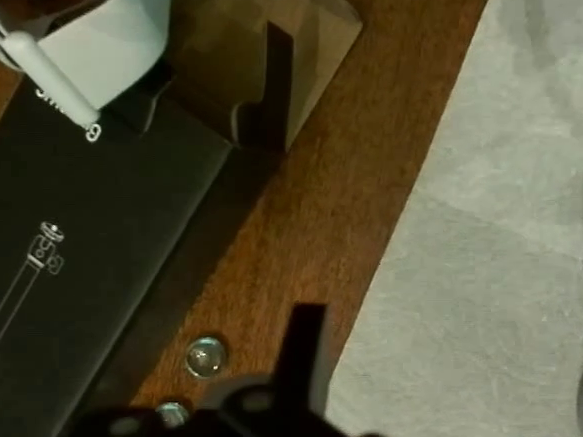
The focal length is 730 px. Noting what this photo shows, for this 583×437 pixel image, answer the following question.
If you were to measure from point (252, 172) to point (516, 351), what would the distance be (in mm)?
133

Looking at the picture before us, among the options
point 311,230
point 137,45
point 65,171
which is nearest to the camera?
point 137,45

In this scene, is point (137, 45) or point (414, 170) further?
point (414, 170)

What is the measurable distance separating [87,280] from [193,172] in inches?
2.28

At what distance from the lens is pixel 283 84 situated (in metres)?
0.309

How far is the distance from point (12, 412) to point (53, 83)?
132 millimetres

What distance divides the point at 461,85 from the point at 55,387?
200 millimetres

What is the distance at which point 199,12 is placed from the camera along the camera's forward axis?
335mm

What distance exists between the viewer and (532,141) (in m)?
0.297

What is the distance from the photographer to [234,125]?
10.53 inches

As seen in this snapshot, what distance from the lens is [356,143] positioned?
0.319m

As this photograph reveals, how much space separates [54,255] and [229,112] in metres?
0.085

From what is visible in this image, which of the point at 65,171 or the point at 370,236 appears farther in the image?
the point at 370,236

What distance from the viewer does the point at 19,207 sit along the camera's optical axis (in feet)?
0.946

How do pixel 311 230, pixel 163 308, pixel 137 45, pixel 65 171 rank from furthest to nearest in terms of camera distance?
pixel 311 230 > pixel 163 308 > pixel 65 171 > pixel 137 45

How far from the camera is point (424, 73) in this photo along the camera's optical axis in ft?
1.017

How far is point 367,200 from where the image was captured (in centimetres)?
31.9

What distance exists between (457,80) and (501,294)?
0.092 meters

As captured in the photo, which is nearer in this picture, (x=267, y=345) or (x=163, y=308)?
(x=163, y=308)

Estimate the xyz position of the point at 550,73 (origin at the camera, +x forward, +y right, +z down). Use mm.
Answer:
(294, 106, -60)

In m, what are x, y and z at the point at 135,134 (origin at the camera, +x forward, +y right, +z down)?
(0.275, -0.055, -0.030)

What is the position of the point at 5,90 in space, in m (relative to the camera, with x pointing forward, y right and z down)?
(0.367, -0.132, -0.059)

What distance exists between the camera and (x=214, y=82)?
333 millimetres
